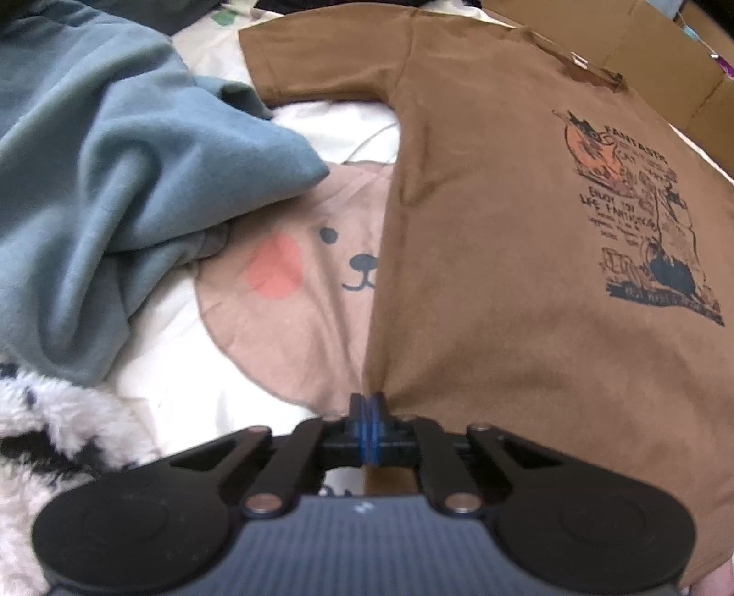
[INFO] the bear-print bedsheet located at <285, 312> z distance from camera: 6.9 inches
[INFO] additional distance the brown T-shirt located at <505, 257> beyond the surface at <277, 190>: 1.2 inches
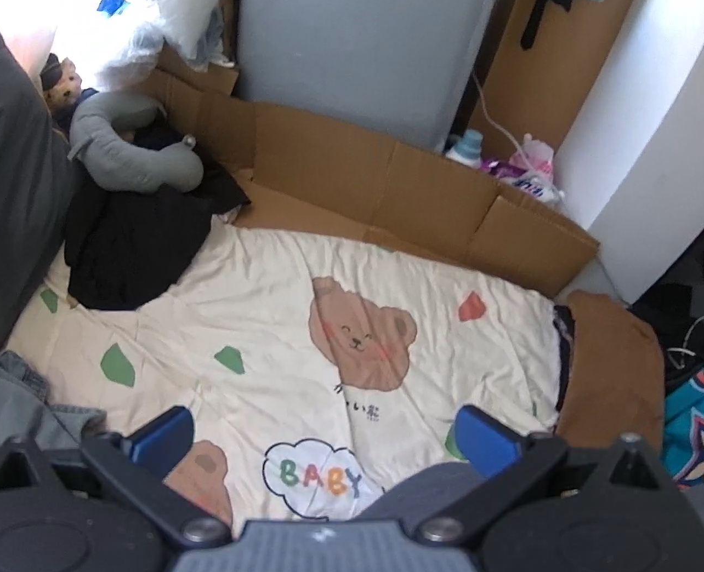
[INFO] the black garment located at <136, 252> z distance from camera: 22.2 inches
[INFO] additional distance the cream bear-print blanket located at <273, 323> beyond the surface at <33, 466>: 21.6 inches
